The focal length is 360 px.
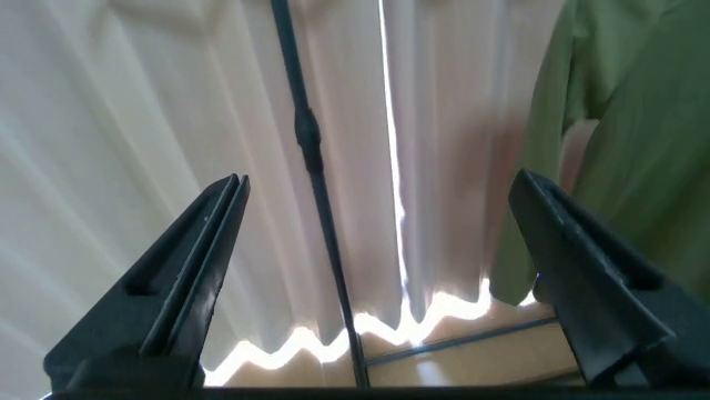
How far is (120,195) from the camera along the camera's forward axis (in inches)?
27.10

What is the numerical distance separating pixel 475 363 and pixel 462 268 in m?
0.256

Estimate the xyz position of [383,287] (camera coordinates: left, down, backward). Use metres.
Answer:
(-0.086, 0.236, -0.980)

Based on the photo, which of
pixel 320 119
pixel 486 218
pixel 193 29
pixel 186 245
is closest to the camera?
pixel 186 245

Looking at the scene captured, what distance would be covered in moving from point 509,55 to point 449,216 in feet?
1.265

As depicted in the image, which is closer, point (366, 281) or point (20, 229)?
point (20, 229)

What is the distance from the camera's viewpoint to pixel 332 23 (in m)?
0.592

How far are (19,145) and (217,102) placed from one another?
1.047 feet

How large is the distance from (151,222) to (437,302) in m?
0.806

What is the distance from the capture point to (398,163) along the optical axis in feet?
2.394

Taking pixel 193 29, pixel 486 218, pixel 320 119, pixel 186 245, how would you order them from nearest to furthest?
pixel 186 245 < pixel 193 29 < pixel 320 119 < pixel 486 218

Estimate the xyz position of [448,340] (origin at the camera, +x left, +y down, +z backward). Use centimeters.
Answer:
(-27.6, 40.1, -103.0)

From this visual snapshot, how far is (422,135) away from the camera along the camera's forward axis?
69.2cm

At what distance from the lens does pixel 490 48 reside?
2.098ft

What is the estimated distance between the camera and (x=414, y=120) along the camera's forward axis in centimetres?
65.9

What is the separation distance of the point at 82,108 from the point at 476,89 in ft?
2.234

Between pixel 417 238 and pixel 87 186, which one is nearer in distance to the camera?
pixel 87 186

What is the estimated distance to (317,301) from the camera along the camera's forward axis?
96.9 cm

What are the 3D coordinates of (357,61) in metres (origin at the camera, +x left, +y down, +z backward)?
(-0.011, -0.232, -0.617)

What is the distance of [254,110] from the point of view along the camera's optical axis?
65.3 cm

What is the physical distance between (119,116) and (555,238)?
0.681 meters

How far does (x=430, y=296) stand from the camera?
105.7 cm
